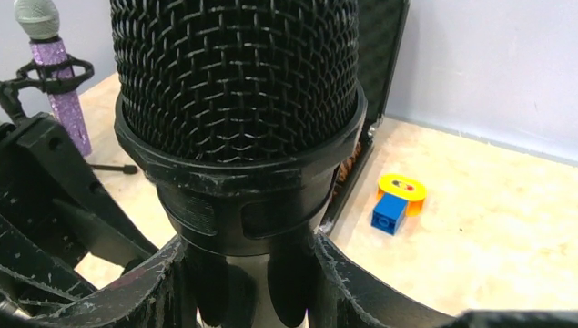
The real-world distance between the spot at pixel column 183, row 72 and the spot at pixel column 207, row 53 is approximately six millimetres.
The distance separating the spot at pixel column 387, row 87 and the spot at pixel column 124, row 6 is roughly five hundred sixty-three millimetres.
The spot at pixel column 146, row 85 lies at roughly seventy-six millimetres from the camera.
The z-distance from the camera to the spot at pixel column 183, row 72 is seventy-two millimetres.
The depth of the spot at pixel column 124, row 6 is seventy-two millimetres.
